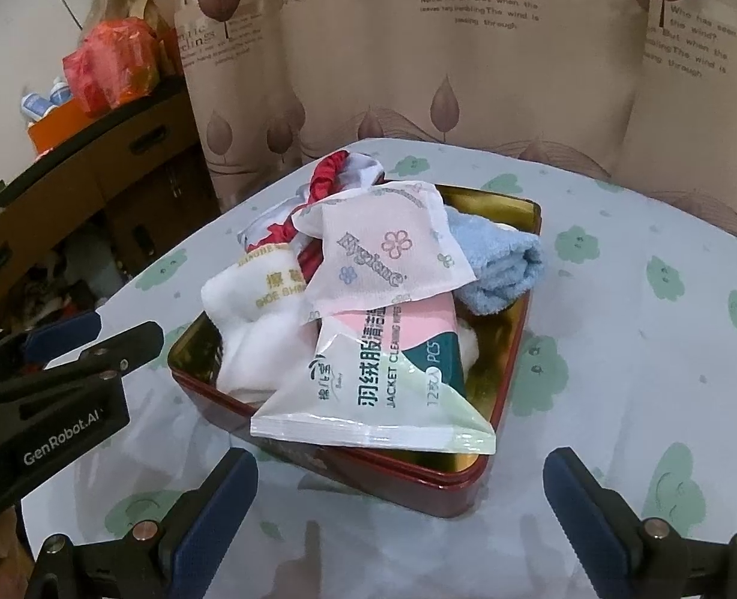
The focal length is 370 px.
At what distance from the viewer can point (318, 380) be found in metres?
0.139

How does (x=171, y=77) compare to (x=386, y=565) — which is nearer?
(x=386, y=565)

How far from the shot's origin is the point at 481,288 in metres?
0.175

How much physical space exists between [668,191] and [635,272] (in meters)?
0.197

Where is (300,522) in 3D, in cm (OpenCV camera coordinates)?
(-3.6, 10.7, 15.5)

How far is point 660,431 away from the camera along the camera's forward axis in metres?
0.156

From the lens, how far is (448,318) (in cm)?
16.1

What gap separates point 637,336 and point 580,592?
0.593 ft

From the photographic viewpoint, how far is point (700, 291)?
0.779 ft

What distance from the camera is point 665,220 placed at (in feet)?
1.064

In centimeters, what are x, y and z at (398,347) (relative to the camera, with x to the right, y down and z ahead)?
(1.1, 1.8, 13.9)

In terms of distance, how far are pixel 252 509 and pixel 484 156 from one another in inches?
19.18

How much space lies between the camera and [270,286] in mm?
176

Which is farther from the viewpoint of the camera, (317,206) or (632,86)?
(632,86)

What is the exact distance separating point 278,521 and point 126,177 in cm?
78.3

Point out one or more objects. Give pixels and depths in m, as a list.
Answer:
- floral Hygiene packet (385, 253): 0.164 m
- blue towel (502, 267): 0.171 m
- wipes pack (378, 396): 0.134 m
- white towel (249, 325): 0.187 m
- red tin box (451, 484): 0.121 m

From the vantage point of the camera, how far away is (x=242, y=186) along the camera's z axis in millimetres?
712

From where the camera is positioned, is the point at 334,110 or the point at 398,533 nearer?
the point at 398,533
